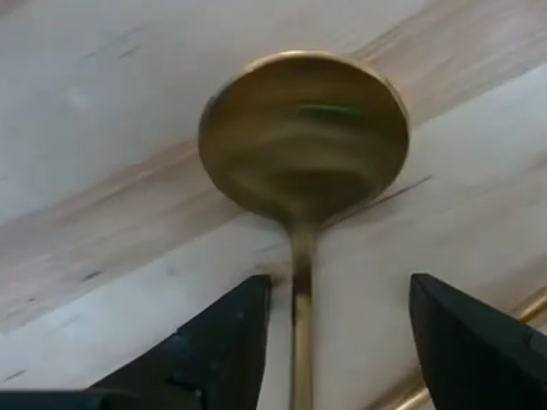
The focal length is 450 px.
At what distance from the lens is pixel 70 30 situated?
8.7cm

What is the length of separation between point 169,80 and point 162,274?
4.3 centimetres

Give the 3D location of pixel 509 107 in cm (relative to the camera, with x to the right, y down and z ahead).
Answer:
(4.8, -2.0, 8.9)

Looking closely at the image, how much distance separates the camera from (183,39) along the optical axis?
0.087 m

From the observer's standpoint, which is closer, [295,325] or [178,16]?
[178,16]

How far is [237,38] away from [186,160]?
26 millimetres

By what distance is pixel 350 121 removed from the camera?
0.280 ft

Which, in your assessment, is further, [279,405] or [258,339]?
[279,405]

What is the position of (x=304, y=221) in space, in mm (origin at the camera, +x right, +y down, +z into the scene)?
(7, 4, 95)

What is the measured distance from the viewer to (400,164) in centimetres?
9.0

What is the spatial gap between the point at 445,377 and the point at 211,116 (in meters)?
0.066

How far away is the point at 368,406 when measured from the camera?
115 millimetres

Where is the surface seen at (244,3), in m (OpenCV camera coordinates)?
(-0.005, -0.037, 0.085)

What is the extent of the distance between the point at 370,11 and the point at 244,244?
5.3 centimetres

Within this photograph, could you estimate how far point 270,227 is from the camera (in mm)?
99

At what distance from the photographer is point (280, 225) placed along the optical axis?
0.099 m

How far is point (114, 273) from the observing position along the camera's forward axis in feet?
0.341

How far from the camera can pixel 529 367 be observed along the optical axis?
60 mm

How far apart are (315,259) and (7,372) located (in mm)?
81

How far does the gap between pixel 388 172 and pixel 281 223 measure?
0.025m

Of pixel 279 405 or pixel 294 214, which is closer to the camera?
pixel 294 214
